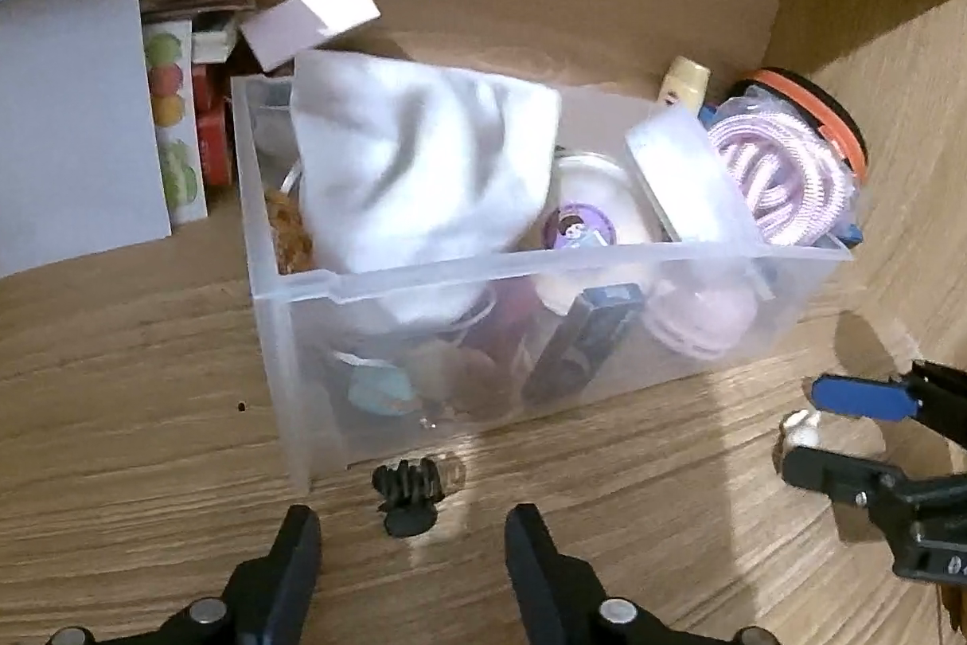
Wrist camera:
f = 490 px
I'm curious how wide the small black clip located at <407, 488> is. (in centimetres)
1.8 centimetres

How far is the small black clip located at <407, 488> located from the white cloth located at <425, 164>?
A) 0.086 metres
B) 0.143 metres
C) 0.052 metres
A) 0.086 metres

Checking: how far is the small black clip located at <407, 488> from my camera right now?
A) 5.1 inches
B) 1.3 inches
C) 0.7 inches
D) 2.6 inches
A) 5.1 inches

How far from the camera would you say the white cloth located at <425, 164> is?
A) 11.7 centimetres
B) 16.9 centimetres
A) 11.7 centimetres

